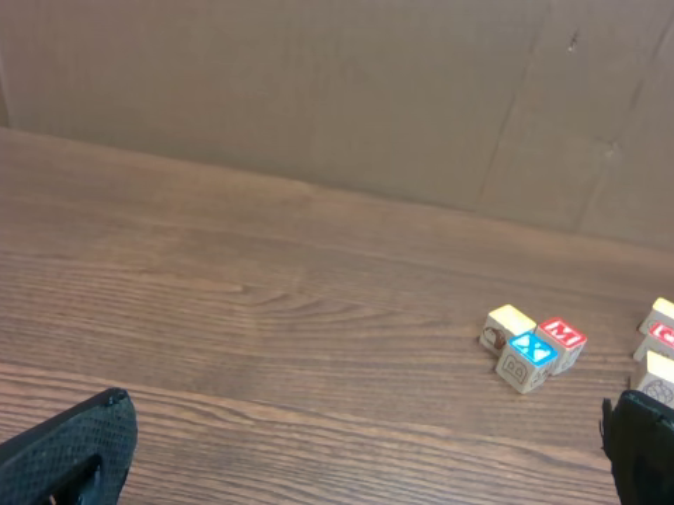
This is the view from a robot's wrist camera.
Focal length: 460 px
Question: How much is the distance from the spot at pixel [499, 359] to the spot at pixel [532, 219]? Give it in cm. Leave out the unit.
Answer: 33.2

Question: At what distance from the camera does the spot at pixel [187, 359] appear? Give it in cm. Leave out the unit.
Answer: 31.7

Question: Is the distance from the camera to the spot at pixel [489, 56] greater than the distance to the spot at pixel [532, 219]?
Answer: No.

Question: Can you estimate how far the spot at pixel [367, 55] is from the spot at pixel [302, 114]? Give it in cm. Leave out the unit.
Answer: 10.9

